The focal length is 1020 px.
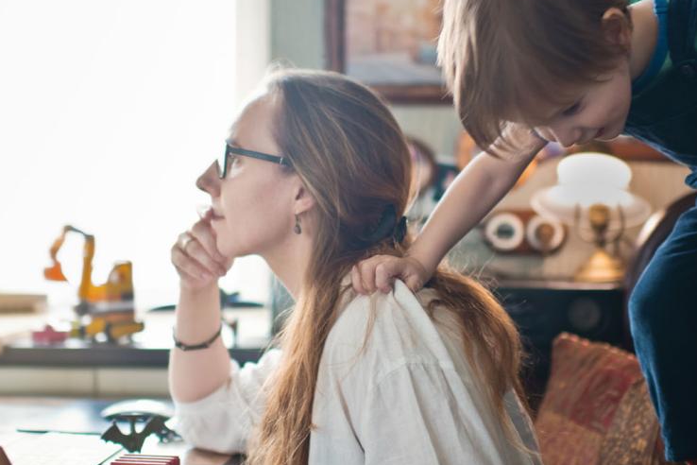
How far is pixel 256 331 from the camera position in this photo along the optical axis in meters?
3.09

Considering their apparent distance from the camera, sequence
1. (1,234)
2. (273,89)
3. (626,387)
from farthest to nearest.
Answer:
(1,234) > (626,387) > (273,89)

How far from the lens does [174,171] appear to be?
349 centimetres

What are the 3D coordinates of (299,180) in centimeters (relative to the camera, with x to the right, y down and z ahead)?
(-7, -8, 146)

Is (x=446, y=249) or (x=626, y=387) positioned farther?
(x=626, y=387)

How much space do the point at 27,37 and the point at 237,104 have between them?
828 mm

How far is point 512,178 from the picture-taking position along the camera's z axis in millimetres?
1460

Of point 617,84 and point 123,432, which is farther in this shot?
point 123,432

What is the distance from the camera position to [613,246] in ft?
9.71

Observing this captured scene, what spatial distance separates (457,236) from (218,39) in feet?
7.27

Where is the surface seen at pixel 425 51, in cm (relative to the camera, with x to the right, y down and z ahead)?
(23, -54, 305)

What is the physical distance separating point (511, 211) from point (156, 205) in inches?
49.3

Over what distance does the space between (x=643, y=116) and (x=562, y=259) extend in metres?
1.65

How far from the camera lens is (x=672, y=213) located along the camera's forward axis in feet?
6.77

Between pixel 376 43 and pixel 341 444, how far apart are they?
2.04 meters

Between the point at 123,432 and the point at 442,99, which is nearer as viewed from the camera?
the point at 123,432

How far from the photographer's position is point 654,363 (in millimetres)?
1452

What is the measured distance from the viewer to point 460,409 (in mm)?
1170

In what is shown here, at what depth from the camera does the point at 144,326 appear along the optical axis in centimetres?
283

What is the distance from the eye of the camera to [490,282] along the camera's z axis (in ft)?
5.43

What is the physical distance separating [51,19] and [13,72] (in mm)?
227

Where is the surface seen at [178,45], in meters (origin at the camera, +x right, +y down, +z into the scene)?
(-0.58, -0.64, 3.46)

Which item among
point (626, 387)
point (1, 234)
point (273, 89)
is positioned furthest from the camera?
point (1, 234)
